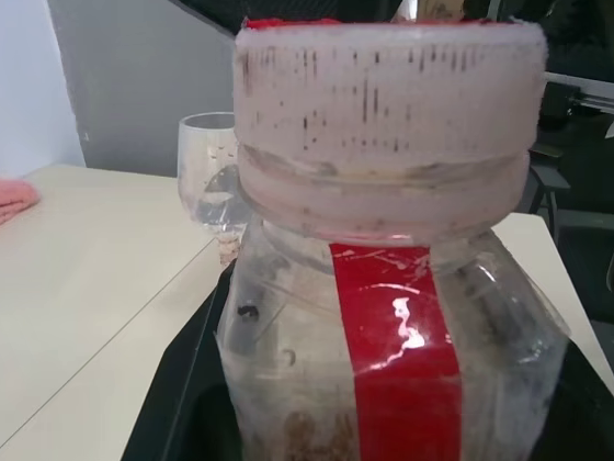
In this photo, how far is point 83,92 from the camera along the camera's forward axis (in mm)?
748

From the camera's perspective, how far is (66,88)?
75.5cm

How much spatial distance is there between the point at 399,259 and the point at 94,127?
83.9 centimetres

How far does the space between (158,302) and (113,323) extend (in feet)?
0.14

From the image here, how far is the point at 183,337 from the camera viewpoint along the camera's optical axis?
2.70 inches

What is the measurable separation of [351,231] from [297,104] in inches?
0.71

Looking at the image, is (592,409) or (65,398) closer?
(592,409)

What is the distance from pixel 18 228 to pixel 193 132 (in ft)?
1.26

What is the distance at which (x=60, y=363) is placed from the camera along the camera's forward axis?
33.8 cm

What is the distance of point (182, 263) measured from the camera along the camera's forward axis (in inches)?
18.25

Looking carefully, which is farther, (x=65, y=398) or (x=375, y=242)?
(x=65, y=398)

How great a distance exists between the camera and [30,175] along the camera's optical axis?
723mm

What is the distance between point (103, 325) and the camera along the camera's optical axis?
1.239 ft

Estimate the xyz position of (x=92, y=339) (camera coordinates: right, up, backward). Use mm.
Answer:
(-177, -91, -363)

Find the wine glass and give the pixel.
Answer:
[213, 182]

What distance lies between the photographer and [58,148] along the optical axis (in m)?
0.77

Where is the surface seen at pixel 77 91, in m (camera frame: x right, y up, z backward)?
(-0.398, 0.241, -0.751)
